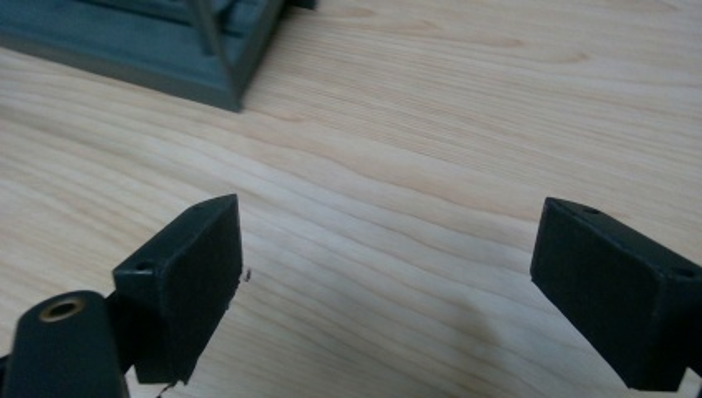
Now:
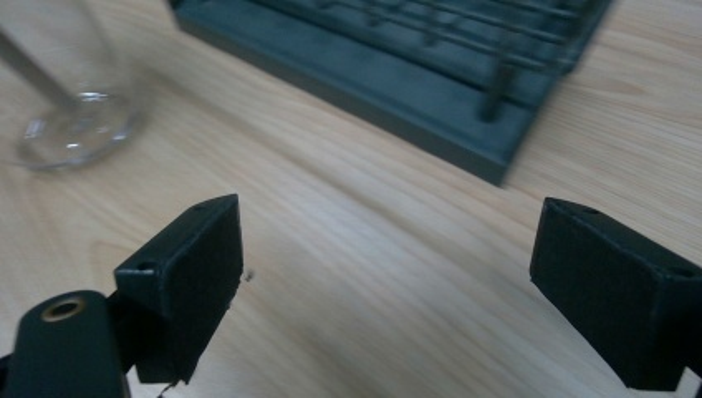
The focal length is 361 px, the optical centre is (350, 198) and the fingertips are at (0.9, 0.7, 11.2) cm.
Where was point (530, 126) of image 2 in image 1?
[264, 55]
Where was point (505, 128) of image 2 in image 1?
[228, 58]
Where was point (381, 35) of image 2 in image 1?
out of view
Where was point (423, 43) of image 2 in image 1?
out of view
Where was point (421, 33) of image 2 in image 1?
out of view
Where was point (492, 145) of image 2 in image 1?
[217, 74]
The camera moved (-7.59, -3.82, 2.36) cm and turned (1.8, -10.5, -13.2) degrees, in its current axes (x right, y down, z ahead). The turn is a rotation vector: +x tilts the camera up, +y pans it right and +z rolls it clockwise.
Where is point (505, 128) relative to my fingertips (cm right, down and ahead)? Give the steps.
Match in image 1: (228, 58)
Lens distortion: small
With the camera's turn undone = (228, 58) rotated by (-1.8, 10.5, 13.2) degrees = (330, 60)
Shift in x = 330 − 505 = -175 px
Pixels from centre = 330 − 350 = -20 px
Depth = (focal length × move right − pixels from centre × move ahead) / shift = (361 × (-7.59) − (-20) × 2.36) / (-175) = (-2739.99 − (-47.2)) / (-175) = -2692.79 / (-175) = 15.4 cm
Right of the camera = (x − centre x) × depth / focal length = (505 − 350) × 15.4 / 361 = 6.6 cm
Down from the camera = (y − centre y) × depth / focal length = (128 − 198) × 15.4 / 361 = -3.0 cm
Offset = (right, down, depth) − fingertips = (6.6, -3.0, 15.4) − (0.9, 0.7, 11.2) = (5.7, -3.7, 4.2) cm
Between the fingers? no
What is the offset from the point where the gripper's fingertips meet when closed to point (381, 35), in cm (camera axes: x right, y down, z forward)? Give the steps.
Match in image 1: out of view, so can't triangulate
Depth by eye ≈ 18.4 cm
Right of the camera = (x − centre x) × depth / focal length = (381 − 350) × 18.4 / 361 = 1.6 cm
Down from the camera = (y − centre y) × depth / focal length = (35 − 198) × 18.4 / 361 = -8.3 cm
Offset = (right, down, depth) − fingertips = (1.6, -8.3, 18.4) − (0.9, 0.7, 11.2) = (0.7, -9.0, 7.2) cm
Between the fingers? no
